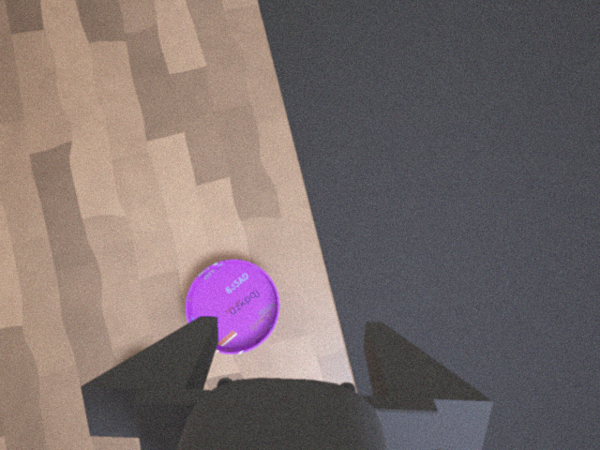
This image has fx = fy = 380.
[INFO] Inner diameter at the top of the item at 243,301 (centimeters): 10.2 cm
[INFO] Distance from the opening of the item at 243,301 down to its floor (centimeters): 1.5 cm
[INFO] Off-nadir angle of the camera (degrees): 7°
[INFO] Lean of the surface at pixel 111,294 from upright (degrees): 90°
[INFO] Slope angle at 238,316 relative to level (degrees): 0°
